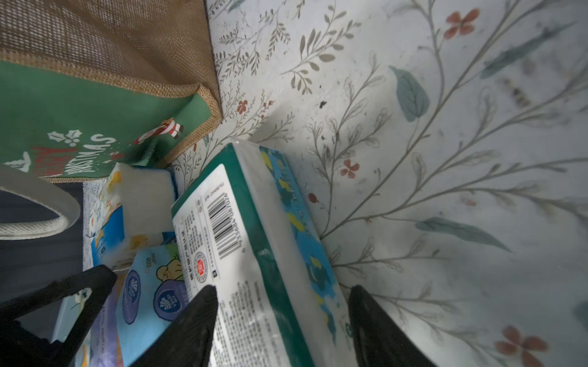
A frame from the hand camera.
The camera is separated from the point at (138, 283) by 8 inches.
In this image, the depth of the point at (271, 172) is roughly 5 inches.
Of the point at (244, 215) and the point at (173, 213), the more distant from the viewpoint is the point at (173, 213).
